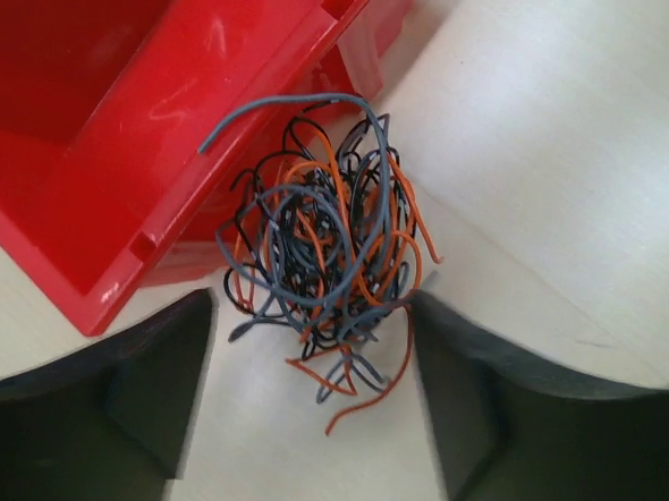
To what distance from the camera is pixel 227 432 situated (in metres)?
0.214

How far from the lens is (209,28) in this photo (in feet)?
0.680

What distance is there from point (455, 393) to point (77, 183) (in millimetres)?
184

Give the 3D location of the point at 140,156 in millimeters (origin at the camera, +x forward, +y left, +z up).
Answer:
(216, 96, 46)

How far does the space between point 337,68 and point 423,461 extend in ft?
0.544

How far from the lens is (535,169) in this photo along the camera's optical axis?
18.3cm

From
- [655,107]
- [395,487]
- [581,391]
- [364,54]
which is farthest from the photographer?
[395,487]

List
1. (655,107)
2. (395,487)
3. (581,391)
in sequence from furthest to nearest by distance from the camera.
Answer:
1. (395,487)
2. (655,107)
3. (581,391)

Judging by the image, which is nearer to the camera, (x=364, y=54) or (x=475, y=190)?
(x=364, y=54)

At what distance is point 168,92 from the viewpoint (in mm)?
212

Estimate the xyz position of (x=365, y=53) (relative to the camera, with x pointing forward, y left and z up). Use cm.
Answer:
(14.8, -1.0, 6.6)

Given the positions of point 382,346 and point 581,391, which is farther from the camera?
point 382,346

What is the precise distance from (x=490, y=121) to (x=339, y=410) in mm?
143

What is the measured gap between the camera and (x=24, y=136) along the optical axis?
192 mm

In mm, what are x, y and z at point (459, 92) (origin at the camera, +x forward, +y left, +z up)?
(188, -53, 67)

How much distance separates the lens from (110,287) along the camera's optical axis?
0.133 m

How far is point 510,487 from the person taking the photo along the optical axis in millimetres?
69

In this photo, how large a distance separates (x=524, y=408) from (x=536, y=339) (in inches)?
5.44

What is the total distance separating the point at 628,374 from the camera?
0.179 metres

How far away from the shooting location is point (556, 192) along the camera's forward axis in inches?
7.15

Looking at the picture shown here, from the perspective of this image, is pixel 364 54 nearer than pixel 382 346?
Yes

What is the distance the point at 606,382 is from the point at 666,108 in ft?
0.501
